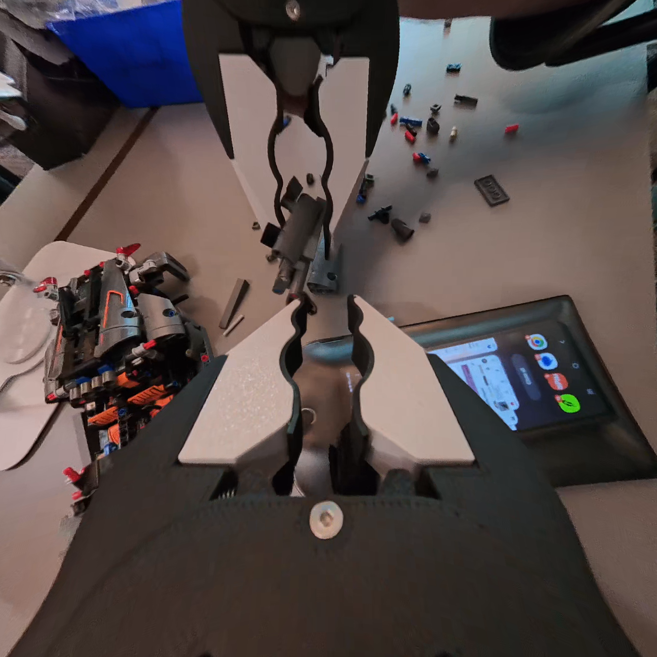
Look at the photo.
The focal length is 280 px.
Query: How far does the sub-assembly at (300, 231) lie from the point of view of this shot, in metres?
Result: 0.158 m
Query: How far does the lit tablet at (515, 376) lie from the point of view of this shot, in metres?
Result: 0.175 m
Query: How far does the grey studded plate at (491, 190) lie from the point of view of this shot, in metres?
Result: 0.242 m
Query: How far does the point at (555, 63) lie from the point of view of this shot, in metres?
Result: 0.232 m
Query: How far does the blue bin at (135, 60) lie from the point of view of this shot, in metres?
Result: 0.356 m
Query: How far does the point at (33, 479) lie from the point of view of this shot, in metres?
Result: 0.234 m
